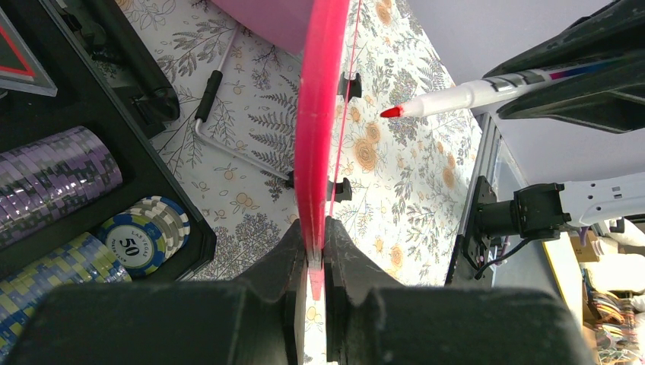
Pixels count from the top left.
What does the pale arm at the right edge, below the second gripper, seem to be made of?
White plastic or painted metal
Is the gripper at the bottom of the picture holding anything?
Yes, its black fingers are at the end of a long, curved pinkish-red strip.
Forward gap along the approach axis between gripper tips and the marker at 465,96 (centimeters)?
Approx. 2.1 centimeters.
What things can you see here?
Poker chips in a black case, a red-tipped pen, a pinkish-red strip, black gripper fingers, a bent metal rod, a floral cloth
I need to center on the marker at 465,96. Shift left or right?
For the marker at 465,96, it's right.
